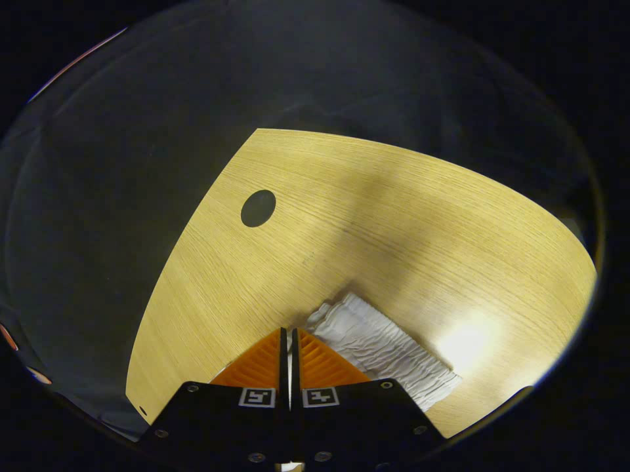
Q1. How far apart are the surface at (199, 283) and the surface at (144, 307) in real space, point to point? Round it.
A1. 21 cm.

Q2. How far apart are the surface at (331, 200) and the elastic waistband at (382, 347) in real space, point to point? Round it.
A2. 17 cm.

Q3. How far apart are the surface at (331, 313) and the surface at (233, 324) in real space, point to point? Round it.
A3. 13 cm.

Q4. How far apart are the surface at (425, 146) and the surface at (175, 185) in real space, point to point? Round it.
A4. 57 cm.

Q5. From this vantage point, how far off is the surface at (233, 324)? Round it.
A5. 21 cm.

Q6. What is the depth value of the elastic waistband at (382, 347)? Round it.
A6. 14 cm.

Q7. I need to know: is the surface at (199, 283) over 10 cm from the camera?
A7. Yes.

